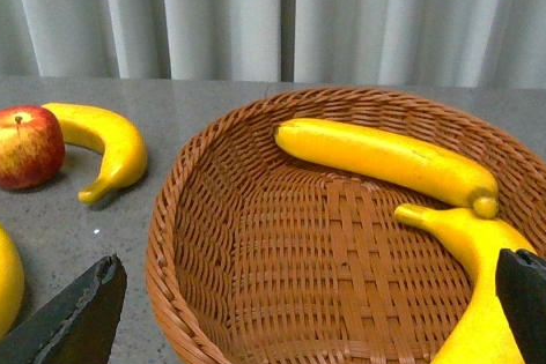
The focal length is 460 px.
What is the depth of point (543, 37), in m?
0.60
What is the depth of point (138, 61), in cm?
64.7
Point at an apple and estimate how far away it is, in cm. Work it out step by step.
Position in the image: (19, 140)
Opposite edges: (12, 106), (28, 188)
Span in pixels = sqrt((28 - 12)^2 + (188 - 106)^2) = 84 px
Actual span ≈ 7.3 cm
Depth = focal length * actual span / span in pixels = 460 * 7.3 / 84 = 40.0 cm
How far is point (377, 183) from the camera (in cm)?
38.9
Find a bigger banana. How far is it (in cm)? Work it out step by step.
Position in the image: (425, 166)
Opposite edges: (280, 123), (496, 192)
Span in pixels = sqrt((496 - 280)^2 + (192 - 123)^2) = 227 px
Actual span ≈ 17.9 cm
Depth = focal length * actual span / span in pixels = 460 * 17.9 / 227 = 36.3 cm
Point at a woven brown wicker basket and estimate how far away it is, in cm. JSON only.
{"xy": [307, 307], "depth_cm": 27.8}
